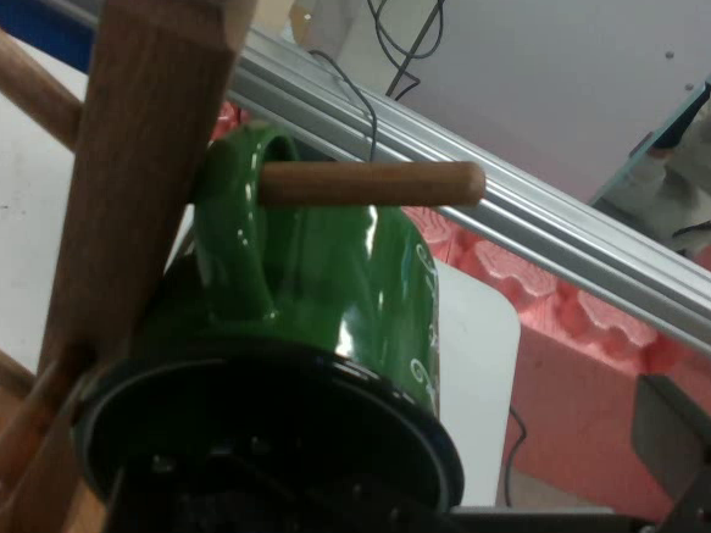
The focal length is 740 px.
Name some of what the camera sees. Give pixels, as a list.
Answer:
- wooden peg [373,184]
- green mug [355,283]

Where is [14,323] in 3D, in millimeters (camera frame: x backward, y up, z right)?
(-416, -32, -192)

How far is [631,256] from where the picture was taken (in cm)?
77.9

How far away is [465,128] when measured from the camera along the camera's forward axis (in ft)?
3.00

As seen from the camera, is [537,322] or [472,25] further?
[537,322]

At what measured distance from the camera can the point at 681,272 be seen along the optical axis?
2.623 ft

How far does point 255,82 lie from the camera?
26.95 inches

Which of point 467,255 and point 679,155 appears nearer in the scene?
point 467,255

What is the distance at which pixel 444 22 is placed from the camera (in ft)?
2.71

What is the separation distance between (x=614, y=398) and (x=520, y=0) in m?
0.55

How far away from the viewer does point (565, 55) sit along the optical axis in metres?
0.83

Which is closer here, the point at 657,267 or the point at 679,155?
the point at 657,267

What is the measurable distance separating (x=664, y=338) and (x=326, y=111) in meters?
0.54

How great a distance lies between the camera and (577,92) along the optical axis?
0.86m

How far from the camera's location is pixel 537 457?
1182mm

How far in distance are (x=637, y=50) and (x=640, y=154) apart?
0.14m

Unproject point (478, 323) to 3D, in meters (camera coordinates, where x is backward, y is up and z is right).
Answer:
(-0.551, -0.043, 0.092)

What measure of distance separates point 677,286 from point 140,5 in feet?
2.50
